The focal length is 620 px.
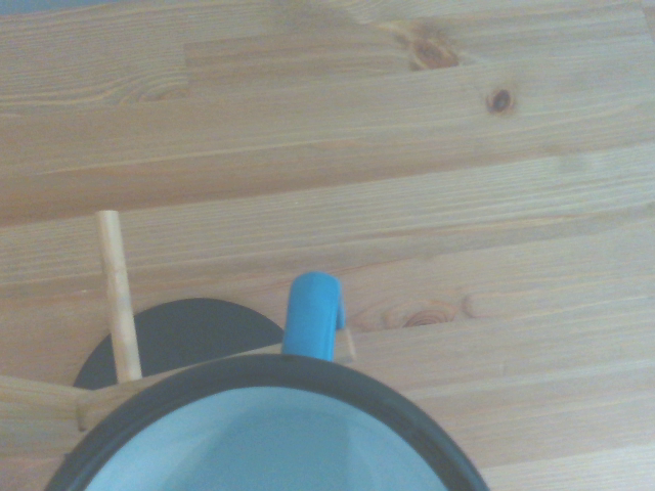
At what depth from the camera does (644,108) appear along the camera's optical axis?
453 mm

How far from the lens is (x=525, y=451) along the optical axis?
389 millimetres

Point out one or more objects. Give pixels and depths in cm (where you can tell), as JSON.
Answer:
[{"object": "blue handle", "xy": [311, 316]}, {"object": "peg", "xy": [118, 297], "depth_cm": 40.0}]

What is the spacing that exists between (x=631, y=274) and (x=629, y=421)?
9.7cm

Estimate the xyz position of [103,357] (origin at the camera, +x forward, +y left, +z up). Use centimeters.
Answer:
(39.5, 14.0, -6.6)

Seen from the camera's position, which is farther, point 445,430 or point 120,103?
point 120,103

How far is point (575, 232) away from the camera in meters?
0.427

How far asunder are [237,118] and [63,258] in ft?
0.499

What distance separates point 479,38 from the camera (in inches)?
18.26

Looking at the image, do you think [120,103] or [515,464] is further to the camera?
[120,103]

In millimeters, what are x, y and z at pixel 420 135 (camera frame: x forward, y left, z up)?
(443, -68, 84)

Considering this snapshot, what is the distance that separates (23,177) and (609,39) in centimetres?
43.4

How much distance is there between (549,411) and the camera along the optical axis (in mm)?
396

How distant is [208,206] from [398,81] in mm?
165

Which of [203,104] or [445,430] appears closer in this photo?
[445,430]

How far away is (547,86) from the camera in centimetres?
45.5

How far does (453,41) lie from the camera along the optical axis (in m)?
0.463

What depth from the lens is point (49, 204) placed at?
16.63 inches
